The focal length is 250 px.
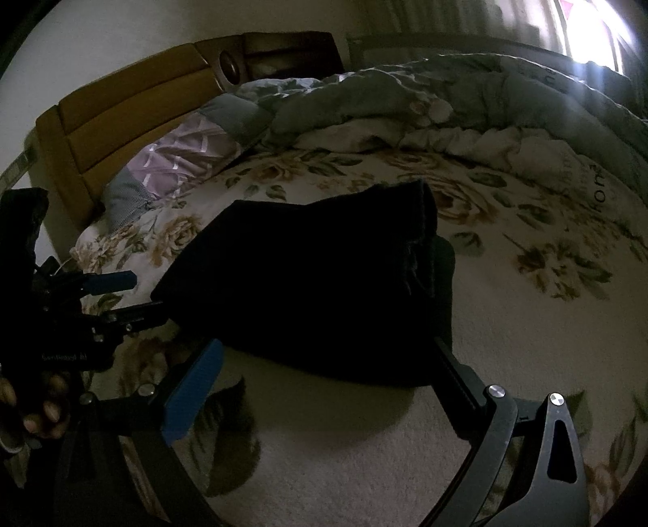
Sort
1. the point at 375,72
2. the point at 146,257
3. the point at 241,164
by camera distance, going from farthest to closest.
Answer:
the point at 241,164, the point at 375,72, the point at 146,257

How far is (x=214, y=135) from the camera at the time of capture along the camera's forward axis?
628mm

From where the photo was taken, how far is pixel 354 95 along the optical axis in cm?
47.3

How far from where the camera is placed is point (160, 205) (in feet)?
1.835

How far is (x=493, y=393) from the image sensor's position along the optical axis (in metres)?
0.065

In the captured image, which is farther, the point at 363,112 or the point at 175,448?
the point at 363,112

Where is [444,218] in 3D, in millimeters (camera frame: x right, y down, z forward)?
(159, -64, 291)

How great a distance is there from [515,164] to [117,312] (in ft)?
1.912

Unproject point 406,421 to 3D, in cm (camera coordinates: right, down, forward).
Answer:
(5.4, 9.7, 13.1)

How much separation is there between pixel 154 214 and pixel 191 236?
0.255m

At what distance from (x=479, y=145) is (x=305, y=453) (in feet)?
1.783

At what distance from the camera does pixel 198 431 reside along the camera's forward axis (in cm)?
13.8

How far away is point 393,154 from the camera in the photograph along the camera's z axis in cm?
48.9

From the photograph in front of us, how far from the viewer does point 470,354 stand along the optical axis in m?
0.157

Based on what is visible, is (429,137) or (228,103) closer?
(429,137)

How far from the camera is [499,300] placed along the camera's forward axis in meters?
0.185

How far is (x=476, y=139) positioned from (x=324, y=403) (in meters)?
0.521
